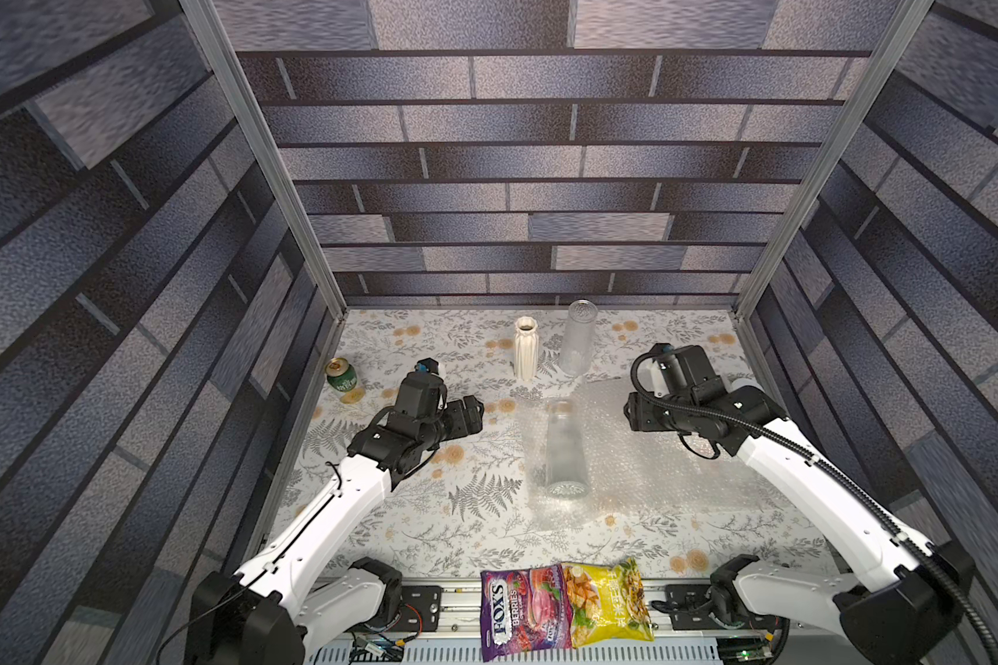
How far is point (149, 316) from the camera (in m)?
0.627
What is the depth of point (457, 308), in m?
1.245
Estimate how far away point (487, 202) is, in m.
1.023
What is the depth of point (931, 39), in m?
0.695
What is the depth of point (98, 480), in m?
0.554
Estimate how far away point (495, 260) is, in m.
1.158
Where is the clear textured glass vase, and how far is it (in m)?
(577, 352), 1.007 m
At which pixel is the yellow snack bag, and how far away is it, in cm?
(609, 603), 72.8 cm
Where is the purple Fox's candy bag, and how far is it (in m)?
(520, 611), 0.728 m
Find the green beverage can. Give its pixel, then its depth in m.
(341, 376), 0.955 m
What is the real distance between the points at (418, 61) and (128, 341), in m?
0.671
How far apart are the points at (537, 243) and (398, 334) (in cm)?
45.5
